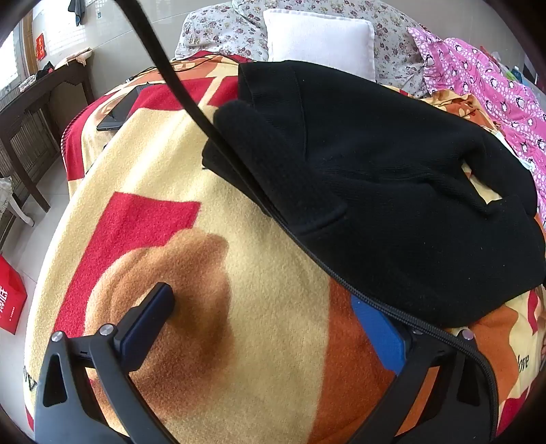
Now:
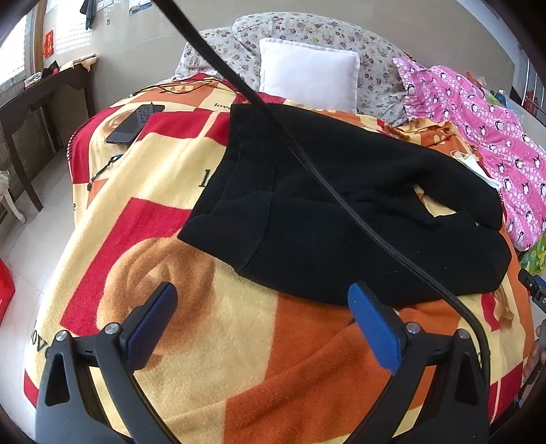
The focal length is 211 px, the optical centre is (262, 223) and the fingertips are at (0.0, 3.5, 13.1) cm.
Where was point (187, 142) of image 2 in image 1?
[184, 114]
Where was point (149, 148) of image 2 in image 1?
[137, 127]
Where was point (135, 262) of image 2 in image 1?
[119, 285]
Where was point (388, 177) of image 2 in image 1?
[441, 152]
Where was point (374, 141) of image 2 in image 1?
[418, 109]
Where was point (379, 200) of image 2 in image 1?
[440, 181]
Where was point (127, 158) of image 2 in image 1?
[111, 142]
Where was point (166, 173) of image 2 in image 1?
[158, 156]
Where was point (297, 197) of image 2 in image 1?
[344, 177]
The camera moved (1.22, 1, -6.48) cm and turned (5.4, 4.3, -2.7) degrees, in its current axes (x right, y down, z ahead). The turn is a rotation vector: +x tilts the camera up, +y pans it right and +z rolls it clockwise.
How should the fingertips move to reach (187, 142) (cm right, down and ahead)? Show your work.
Match in image 1: (184, 114)
Lens distortion: noticeable, but triangulation still works here
With the camera's turn undone = (184, 114) rotated by (-5.4, -4.3, 2.7) degrees = (174, 132)
Parallax in x = 174 - 187 = -13 px
Pixels from centre = 174 - 262 = -88 px
Depth = (focal length * move right - pixels from centre * move ahead) / parallax = (211 * 1.22 - (-88) * (-6.48)) / (-13) = (257.42 - 570.24) / (-13) = -312.82 / (-13) = 24.1 cm
Right of the camera ≈ -9.4 cm
Down from the camera ≈ -10.3 cm
Offset = (right, down, depth) - fingertips = (-9.4, -10.3, 24.1) - (0.0, 3.5, 13.1) = (-9.4, -13.8, 11.0) cm
Is that point where the fingertips would close? no
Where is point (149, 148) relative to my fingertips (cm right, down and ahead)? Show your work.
Match in image 1: (137, 127)
Lens distortion: too large to triangulate
Estimated depth ≈ 23.3 cm
Right of the camera ≈ -14.6 cm
Down from the camera ≈ -9.7 cm
Offset = (right, down, depth) - fingertips = (-14.6, -9.7, 23.3) - (0.0, 3.5, 13.1) = (-14.6, -13.2, 10.2) cm
Is that point where the fingertips would close? no
